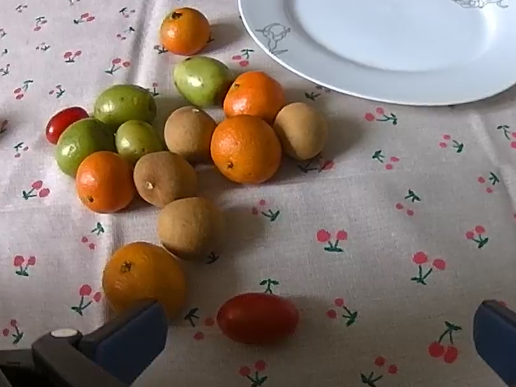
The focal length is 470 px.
* **the white plate near (370, 13) camera range:** 0.303 m
* **real length of the oval red cherry tomato near (250, 317):** 0.032 m
* **the oval red cherry tomato near (250, 317) distance from viewpoint:** 0.174 m
* **width of the oval red cherry tomato near (250, 317):** 0.020 m
